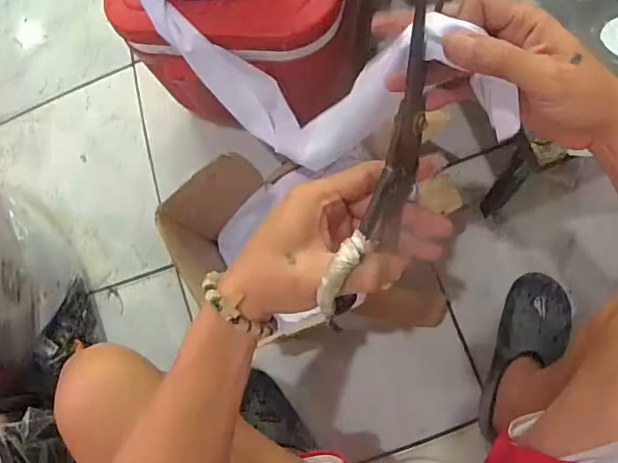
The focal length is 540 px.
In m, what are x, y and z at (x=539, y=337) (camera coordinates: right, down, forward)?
(0.332, 0.165, 0.737)

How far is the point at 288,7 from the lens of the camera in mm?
600

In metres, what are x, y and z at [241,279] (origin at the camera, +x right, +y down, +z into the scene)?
(-0.044, 0.031, 0.351)

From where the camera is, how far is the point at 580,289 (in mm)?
810

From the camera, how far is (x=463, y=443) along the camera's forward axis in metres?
0.778

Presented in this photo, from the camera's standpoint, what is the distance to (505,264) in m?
0.826

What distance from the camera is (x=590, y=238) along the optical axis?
0.777 meters

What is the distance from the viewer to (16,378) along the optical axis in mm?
792

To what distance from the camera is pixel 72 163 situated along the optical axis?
95.0cm

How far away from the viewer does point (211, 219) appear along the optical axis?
2.120 ft

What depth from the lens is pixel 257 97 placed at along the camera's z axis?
2.173 feet
